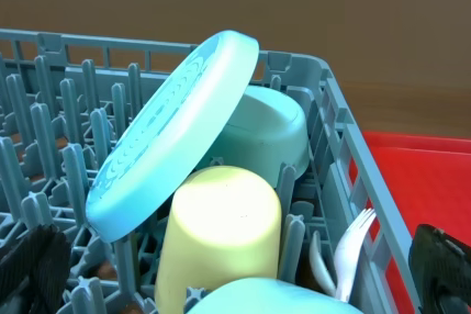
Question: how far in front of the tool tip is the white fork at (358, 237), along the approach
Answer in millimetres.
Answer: 98 millimeters

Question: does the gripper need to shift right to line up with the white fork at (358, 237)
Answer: Yes

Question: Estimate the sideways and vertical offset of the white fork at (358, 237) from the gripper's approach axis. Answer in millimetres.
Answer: Right 76 millimeters and down 95 millimeters

